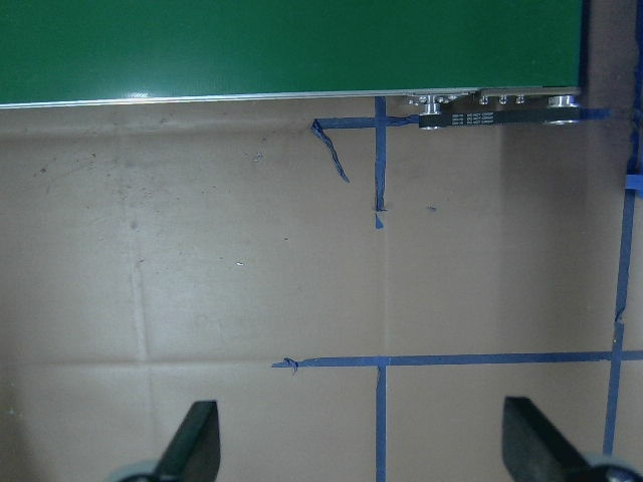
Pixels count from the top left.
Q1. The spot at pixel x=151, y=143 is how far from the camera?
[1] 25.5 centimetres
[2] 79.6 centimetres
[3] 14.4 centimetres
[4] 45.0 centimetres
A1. 4

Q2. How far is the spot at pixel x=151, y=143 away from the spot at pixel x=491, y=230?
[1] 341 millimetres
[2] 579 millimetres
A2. 1

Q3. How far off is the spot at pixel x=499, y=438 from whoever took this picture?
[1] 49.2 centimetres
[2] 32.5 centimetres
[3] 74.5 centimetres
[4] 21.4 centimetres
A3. 1

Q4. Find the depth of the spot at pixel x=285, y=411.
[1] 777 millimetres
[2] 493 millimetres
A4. 2

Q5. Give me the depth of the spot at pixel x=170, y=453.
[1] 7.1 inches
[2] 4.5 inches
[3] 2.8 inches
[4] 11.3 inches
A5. 2

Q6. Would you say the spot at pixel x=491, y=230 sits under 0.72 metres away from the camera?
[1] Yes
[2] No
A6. 1

